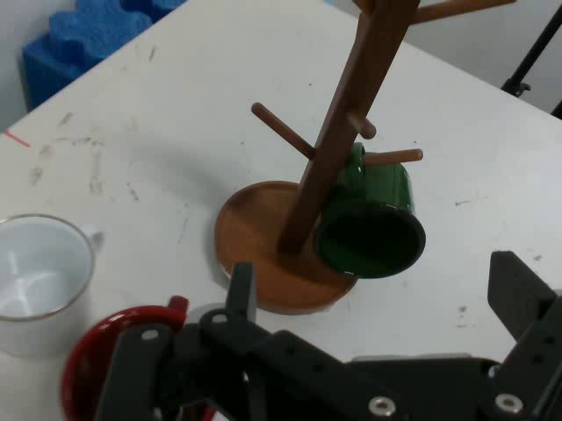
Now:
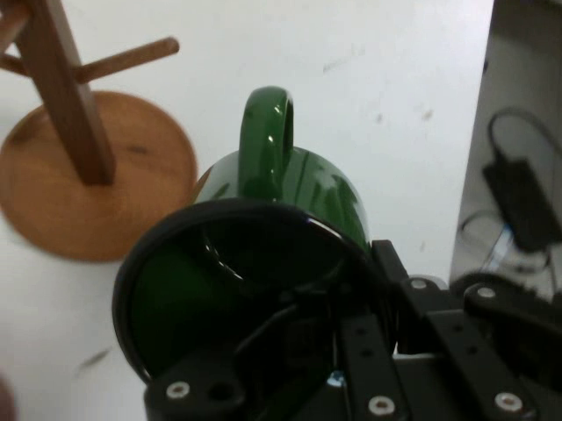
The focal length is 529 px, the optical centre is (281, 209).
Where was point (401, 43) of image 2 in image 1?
[516, 198]
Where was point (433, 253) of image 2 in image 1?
hidden
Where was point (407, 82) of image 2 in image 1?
[521, 228]
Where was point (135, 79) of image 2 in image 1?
hidden
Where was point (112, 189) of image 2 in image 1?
[297, 257]
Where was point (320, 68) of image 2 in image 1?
[452, 203]
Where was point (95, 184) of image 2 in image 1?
[287, 250]
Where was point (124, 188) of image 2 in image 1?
[306, 258]
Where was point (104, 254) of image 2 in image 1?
[290, 306]
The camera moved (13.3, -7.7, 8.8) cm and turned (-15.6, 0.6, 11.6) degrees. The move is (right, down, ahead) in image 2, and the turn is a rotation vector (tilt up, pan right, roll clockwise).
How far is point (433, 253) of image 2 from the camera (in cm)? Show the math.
Match in image 1: hidden, so can't triangulate
Estimated depth ≈ 44.5 cm
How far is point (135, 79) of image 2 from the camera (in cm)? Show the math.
Match in image 1: hidden, so can't triangulate
Estimated depth ≈ 46.9 cm
